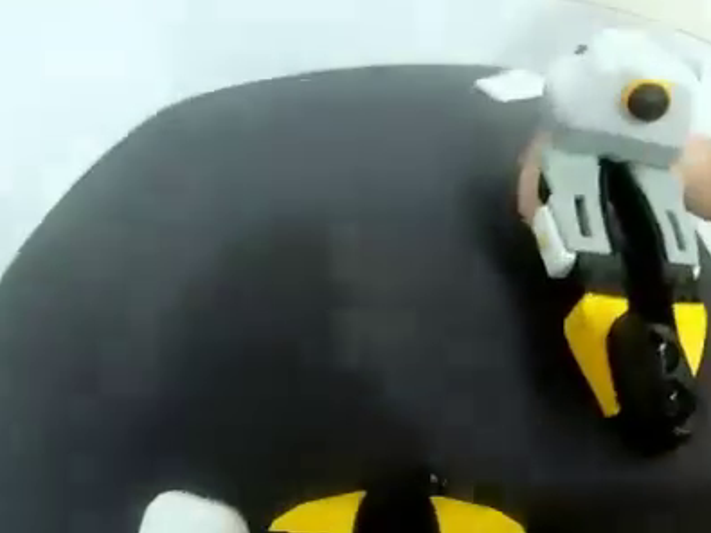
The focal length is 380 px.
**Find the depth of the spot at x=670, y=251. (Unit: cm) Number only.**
13.5

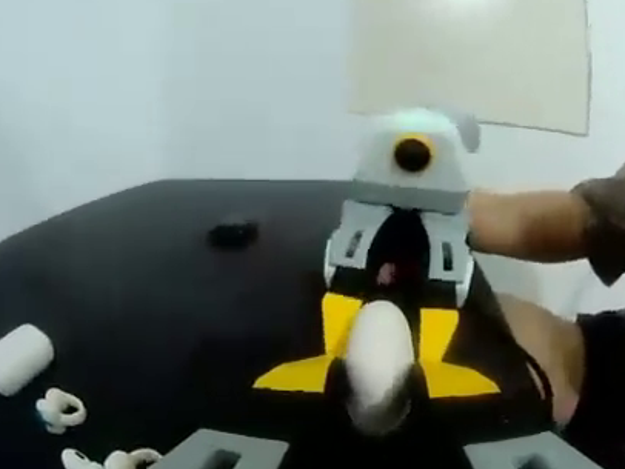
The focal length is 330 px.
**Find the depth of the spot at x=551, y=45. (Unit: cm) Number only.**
49.9

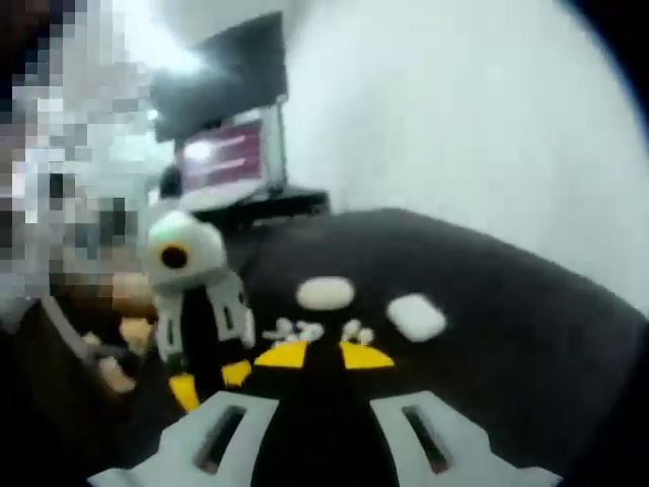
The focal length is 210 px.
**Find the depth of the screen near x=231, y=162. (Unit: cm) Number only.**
64.3

